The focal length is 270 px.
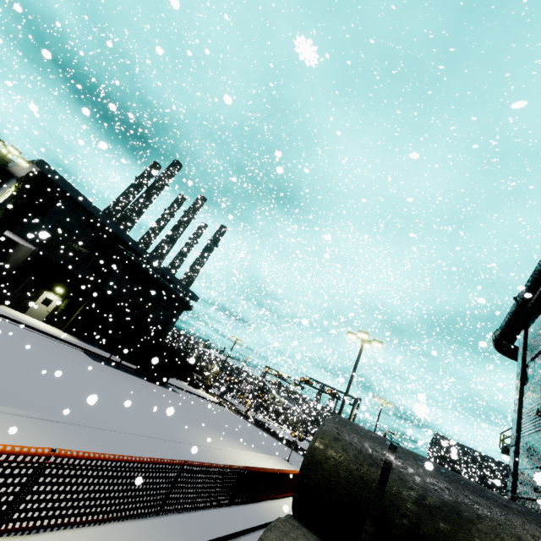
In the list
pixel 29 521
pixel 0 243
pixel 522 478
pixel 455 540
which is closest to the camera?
pixel 455 540

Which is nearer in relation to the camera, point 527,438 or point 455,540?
point 455,540

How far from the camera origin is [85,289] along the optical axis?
2641 cm

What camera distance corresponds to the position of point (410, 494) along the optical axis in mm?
4078

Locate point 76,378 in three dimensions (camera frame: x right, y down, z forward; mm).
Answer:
(-10113, 5619, 14102)

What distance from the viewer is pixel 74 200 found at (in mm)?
23953

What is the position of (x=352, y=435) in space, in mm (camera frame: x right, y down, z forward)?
(1522, 3052, 4996)

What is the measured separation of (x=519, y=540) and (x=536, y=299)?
14.3 m

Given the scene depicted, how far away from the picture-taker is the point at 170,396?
24516mm

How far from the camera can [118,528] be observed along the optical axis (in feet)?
16.5

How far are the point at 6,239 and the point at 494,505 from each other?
40207 millimetres

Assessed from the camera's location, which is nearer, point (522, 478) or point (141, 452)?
point (141, 452)

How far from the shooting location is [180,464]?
6.33 m

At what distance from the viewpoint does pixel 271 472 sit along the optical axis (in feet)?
34.5

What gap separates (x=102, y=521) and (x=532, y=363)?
2227 centimetres

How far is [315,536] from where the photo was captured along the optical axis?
4.09m

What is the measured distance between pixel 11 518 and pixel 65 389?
9535mm

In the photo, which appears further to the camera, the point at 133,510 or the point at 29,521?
the point at 133,510

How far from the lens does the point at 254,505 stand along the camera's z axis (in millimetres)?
9578

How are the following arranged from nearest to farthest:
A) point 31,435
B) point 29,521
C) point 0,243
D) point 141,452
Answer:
point 29,521 → point 31,435 → point 141,452 → point 0,243

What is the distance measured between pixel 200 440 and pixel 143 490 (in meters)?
11.0

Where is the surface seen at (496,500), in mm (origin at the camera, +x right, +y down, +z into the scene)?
(3373, 3436, 4035)

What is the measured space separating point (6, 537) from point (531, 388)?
22138 millimetres
